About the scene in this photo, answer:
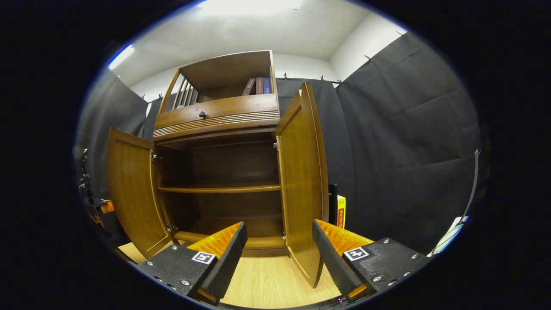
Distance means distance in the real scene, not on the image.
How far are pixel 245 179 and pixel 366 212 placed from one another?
38.32 inches

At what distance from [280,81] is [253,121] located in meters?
0.940

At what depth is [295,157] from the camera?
28.8 centimetres

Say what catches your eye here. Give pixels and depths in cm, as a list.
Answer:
- yellow book (341, 215): 49.4 cm

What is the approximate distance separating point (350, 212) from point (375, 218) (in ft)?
0.779

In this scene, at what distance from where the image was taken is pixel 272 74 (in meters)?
0.545

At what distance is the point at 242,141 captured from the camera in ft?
2.201

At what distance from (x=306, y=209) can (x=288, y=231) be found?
0.820 ft

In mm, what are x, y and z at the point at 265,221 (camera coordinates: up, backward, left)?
(-406, -701, 61)

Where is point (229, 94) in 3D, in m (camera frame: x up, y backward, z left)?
(0.540, -0.881, 0.354)

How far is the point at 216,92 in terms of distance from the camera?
88.0cm

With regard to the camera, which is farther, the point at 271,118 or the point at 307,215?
the point at 271,118

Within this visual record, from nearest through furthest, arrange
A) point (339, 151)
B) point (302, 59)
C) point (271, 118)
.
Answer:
point (271, 118), point (339, 151), point (302, 59)

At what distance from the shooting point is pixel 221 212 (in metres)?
0.765

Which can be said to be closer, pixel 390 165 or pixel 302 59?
pixel 390 165

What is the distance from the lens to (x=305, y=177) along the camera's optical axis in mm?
237

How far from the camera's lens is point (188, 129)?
0.456 metres

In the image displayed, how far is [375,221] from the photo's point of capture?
74.9cm
